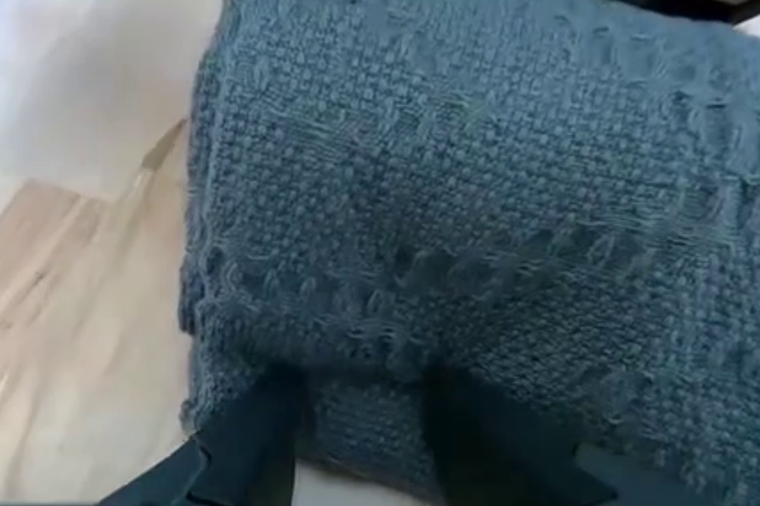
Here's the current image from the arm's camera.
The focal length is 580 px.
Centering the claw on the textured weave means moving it 2.3 cm right and 4.2 cm up.
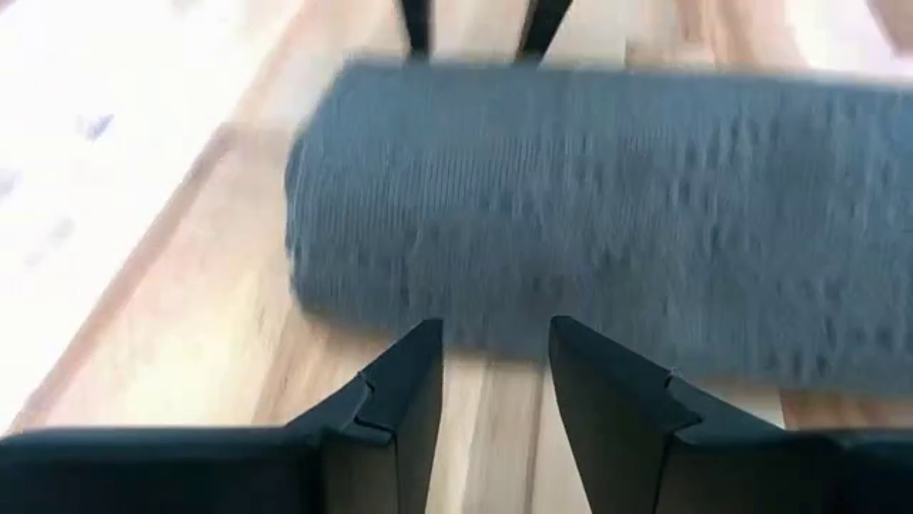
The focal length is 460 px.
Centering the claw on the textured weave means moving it 4.7 cm right and 2.7 cm up.
